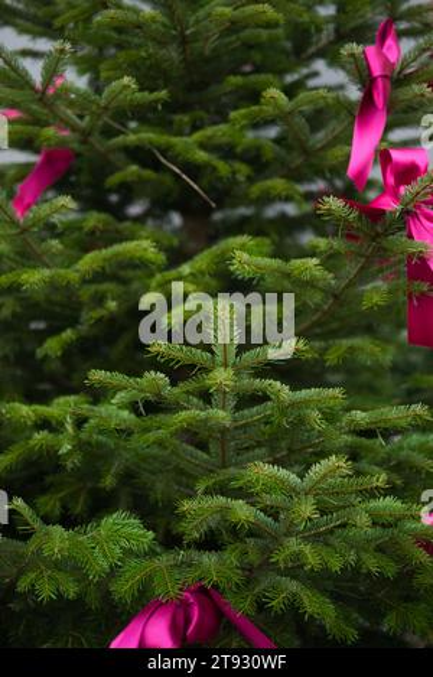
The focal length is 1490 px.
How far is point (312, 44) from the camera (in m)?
2.525
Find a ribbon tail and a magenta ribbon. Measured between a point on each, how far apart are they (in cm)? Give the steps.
Ribbon tail: pixel (365, 137), depth ≈ 208.3 cm
Magenta ribbon: pixel (374, 103), depth ≈ 207.4 cm
Gap across the image ≈ 4.8 cm
Depth gap = 208.3 - 207.4 = 0.9 cm
Distance = sqrt(gap across the image^2 + depth gap^2) = sqrt(4.8^2 + 0.9^2) = 4.9 cm
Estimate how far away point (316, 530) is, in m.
1.880
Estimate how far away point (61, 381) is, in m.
2.466
